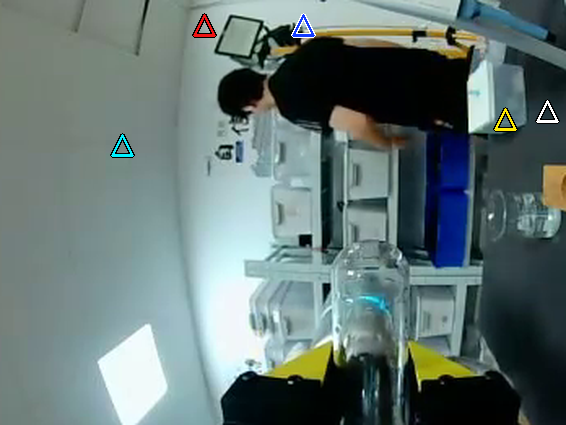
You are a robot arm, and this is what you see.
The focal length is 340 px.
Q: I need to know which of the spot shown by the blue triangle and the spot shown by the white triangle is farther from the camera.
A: the spot shown by the blue triangle
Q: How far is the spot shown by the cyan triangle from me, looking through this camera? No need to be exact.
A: ~2.1 m
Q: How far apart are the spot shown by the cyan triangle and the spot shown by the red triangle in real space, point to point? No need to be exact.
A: ~1.2 m
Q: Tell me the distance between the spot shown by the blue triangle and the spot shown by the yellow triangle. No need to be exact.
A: ~2.3 m
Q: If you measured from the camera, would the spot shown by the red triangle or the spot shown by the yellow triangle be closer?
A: the spot shown by the yellow triangle
